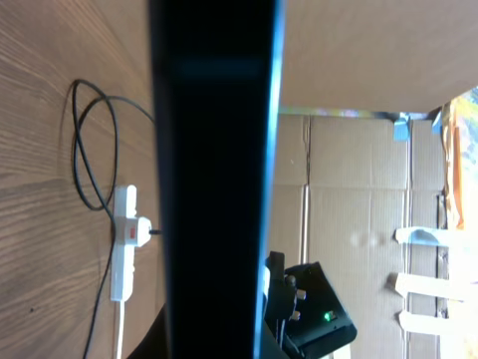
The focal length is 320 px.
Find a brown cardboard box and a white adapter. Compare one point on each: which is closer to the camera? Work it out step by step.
Brown cardboard box: at (372, 197), depth ~ 95.6 cm
White adapter: at (131, 225), depth ~ 56.0 cm
Comparison: 56.0 < 95.6
Closer to the camera: white adapter
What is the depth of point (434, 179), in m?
0.949
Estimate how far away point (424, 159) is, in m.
0.953
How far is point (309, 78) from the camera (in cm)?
72.6
